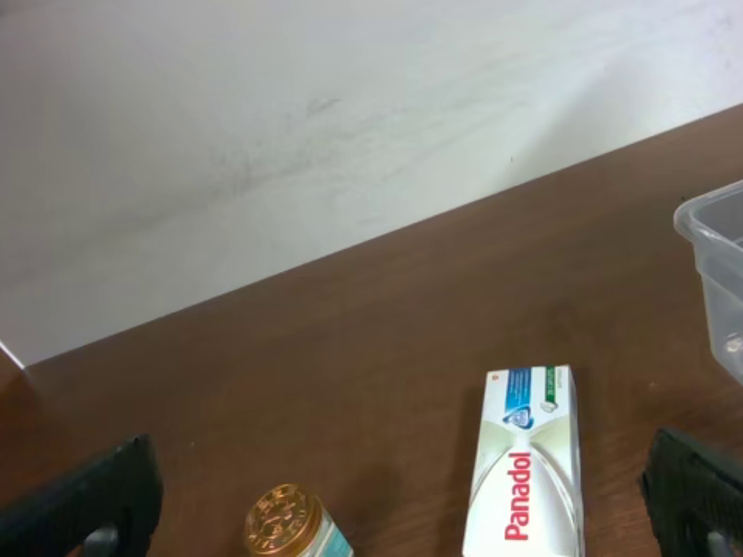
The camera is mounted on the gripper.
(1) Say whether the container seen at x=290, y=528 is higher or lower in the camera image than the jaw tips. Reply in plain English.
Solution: In the camera image, the container seen at x=290, y=528 appears lower than the jaw tips.
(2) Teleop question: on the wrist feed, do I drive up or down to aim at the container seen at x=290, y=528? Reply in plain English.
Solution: Down, in its own frame.
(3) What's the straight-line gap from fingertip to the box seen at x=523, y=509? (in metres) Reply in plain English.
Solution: It measures 0.166 m.
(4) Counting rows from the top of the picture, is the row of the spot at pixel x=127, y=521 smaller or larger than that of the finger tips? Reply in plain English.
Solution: The row number is larger for the spot at pixel x=127, y=521.
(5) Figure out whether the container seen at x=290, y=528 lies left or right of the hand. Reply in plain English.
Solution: It's left for the container seen at x=290, y=528.
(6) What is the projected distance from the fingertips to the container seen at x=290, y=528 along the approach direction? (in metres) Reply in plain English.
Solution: Roughly 0.085 m.
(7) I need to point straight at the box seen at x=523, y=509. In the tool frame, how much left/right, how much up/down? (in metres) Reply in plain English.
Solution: You'd move 0.056 m to the right and 0.127 m down.
